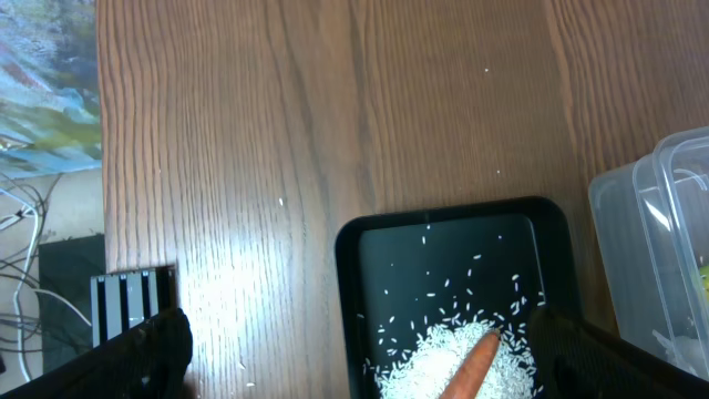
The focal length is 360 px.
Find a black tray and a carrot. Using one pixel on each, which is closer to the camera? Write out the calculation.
Black tray: pixel (513, 231), depth ≈ 32.2 cm
Carrot: pixel (466, 382), depth ≈ 28.9 cm
Depths: 28.9 < 32.2
Closer: carrot
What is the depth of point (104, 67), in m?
0.357
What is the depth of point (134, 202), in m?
0.338
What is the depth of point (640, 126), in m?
0.332
